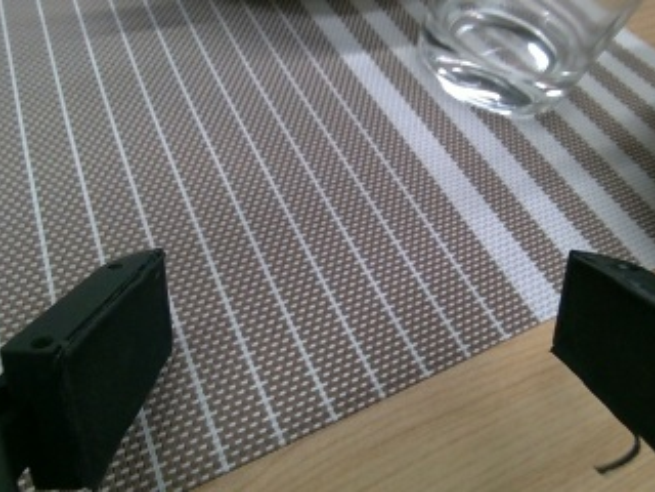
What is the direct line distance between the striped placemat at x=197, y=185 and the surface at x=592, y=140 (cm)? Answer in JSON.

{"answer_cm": 14.5}

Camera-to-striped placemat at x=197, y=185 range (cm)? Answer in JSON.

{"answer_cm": 13.0}

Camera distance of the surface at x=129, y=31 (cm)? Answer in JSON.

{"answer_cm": 16.6}

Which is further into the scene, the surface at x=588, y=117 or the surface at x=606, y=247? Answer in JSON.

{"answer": "surface at x=588, y=117"}

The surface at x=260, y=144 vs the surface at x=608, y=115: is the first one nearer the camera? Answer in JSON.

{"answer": true}

